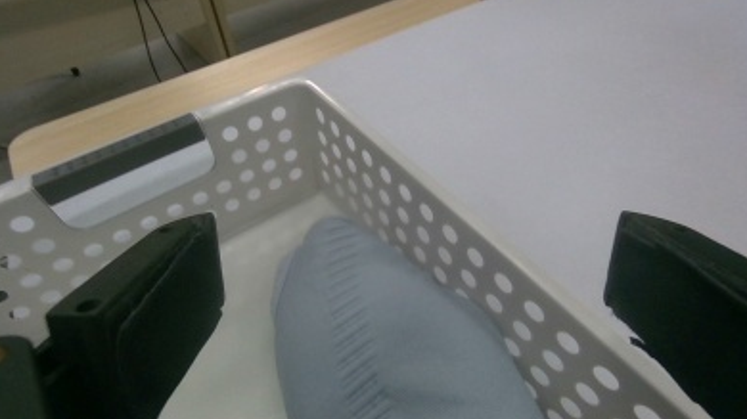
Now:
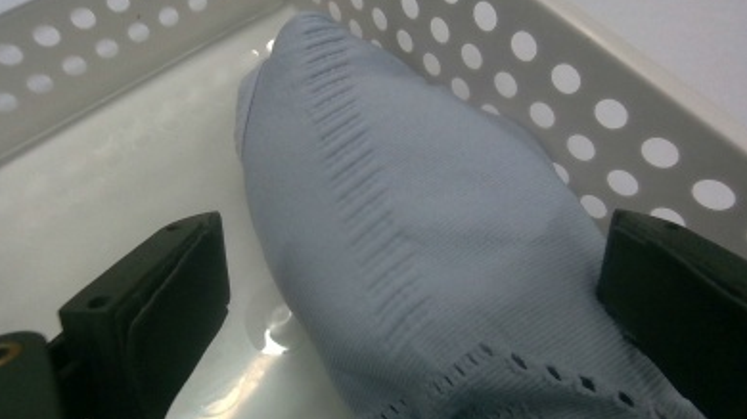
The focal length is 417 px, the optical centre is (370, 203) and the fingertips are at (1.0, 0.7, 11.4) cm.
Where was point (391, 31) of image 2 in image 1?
[392, 227]
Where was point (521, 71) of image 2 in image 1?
[476, 272]
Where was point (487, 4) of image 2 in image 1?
[450, 227]
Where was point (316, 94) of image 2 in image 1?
[332, 279]
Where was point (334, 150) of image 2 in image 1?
[340, 323]
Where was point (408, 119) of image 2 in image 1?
[396, 303]
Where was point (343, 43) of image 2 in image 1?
[354, 238]
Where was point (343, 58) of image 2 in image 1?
[353, 251]
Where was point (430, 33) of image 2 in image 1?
[417, 234]
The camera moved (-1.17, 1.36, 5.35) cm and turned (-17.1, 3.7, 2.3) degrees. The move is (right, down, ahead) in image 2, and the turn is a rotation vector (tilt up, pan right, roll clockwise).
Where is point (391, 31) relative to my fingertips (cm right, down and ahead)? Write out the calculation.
Same point in image 1: (392, 227)
Lens distortion: small
With the camera's turn undone = (392, 227) rotated by (17.1, -3.7, -2.3) degrees = (364, 100)
Parallax in y = 100 - 31 = 69 px
Pixels from centre = 100 - 203 = -103 px
Depth = (focal length * move down - pixels from centre * move ahead) / parallax = (417 * 1.36 - (-103) * 5.35) / 69 = (567.12 - (-551.05)) / 69 = 1118.17 / 69 = 16.2 cm
Right of the camera = (x - centre x) * depth / focal length = (391 - 370) * 16.2 / 417 = 0.8 cm
Down from the camera = (y - centre y) * depth / focal length = (31 - 203) * 16.2 / 417 = -6.7 cm
Offset = (right, down, depth) - fingertips = (0.8, -6.7, 16.2) - (1.0, 0.7, 11.4) = (-0.2, -7.4, 4.8) cm
Between the fingers? no
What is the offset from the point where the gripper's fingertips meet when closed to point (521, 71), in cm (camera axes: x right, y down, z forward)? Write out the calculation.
Same point in image 1: (476, 272)
Lens distortion: small
With the camera's turn undone = (476, 272) rotated by (17.1, -3.7, -2.3) degrees = (447, 143)
Parallax in x = 447 - 521 = -74 px
Pixels from centre = 447 - 370 = 77 px
Depth = (focal length * move right - pixels from centre * move ahead) / parallax = (417 * (-1.17) - 77 * 5.35) / (-74) = (-487.89 - 411.95) / (-74) = -899.84 / (-74) = 12.2 cm
Right of the camera = (x - centre x) * depth / focal length = (521 - 370) * 12.2 / 417 = 4.4 cm
Down from the camera = (y - centre y) * depth / focal length = (71 - 203) * 12.2 / 417 = -3.9 cm
Offset = (right, down, depth) - fingertips = (4.4, -3.9, 12.2) - (1.0, 0.7, 11.4) = (3.4, -4.6, 0.8) cm
Between the fingers? no
